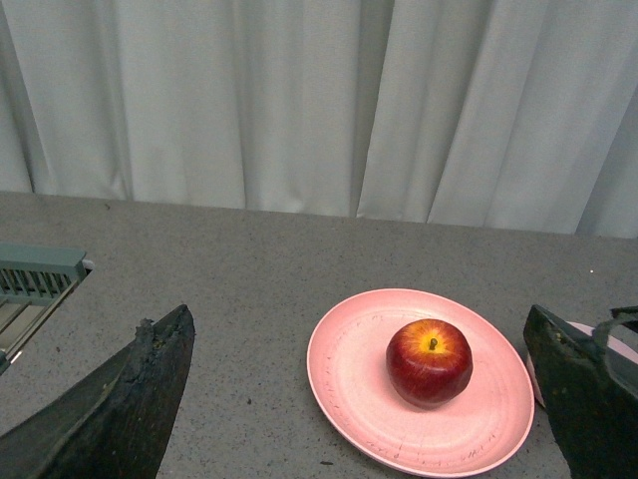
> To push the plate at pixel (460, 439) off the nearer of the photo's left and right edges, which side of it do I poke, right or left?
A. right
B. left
B.
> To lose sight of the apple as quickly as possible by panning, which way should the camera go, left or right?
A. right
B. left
B.
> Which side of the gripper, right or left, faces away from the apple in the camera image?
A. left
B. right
A.
